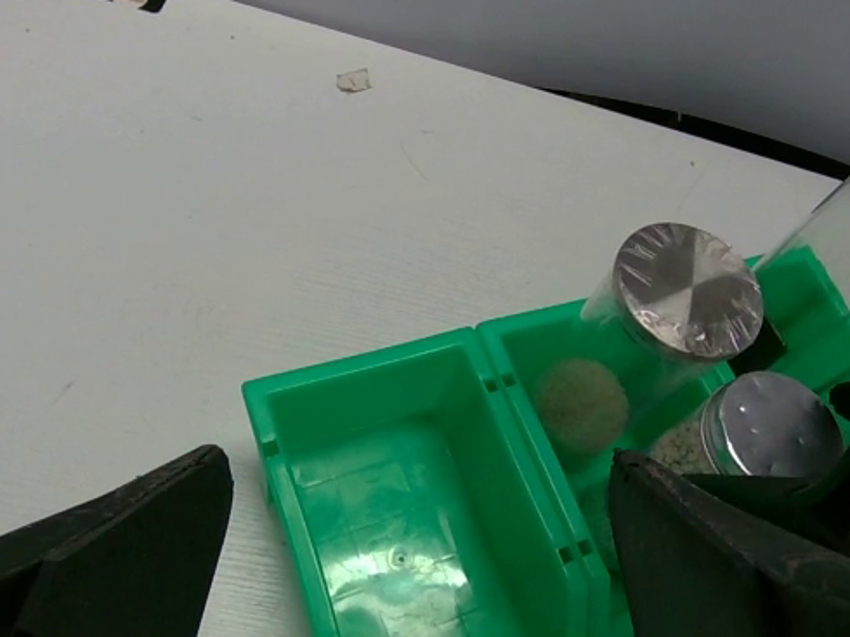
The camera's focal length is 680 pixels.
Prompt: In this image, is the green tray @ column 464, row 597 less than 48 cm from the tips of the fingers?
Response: yes

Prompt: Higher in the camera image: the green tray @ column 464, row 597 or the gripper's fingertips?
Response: the gripper's fingertips

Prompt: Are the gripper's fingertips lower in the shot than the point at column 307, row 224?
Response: yes

